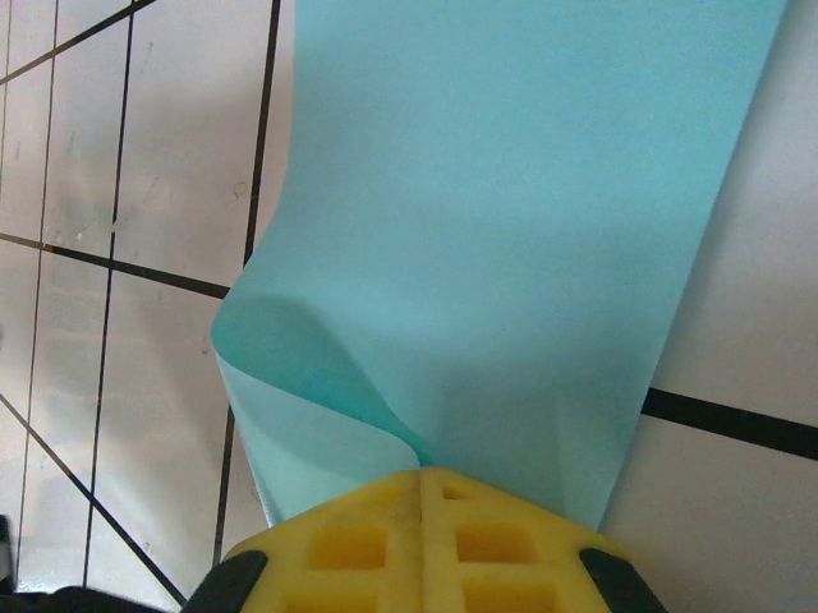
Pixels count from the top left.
- Shift the hand to face the thin curled turquoise sheet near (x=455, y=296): how much over and up or down? No need to be exact.
- right by 0.01 m; up by 0.03 m
